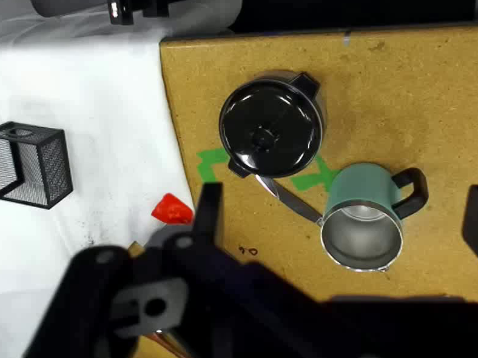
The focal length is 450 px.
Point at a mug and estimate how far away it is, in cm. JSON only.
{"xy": [351, 244], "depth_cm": 53.7}
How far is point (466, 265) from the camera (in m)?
0.613
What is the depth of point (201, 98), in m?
0.604
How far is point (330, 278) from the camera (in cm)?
67.8
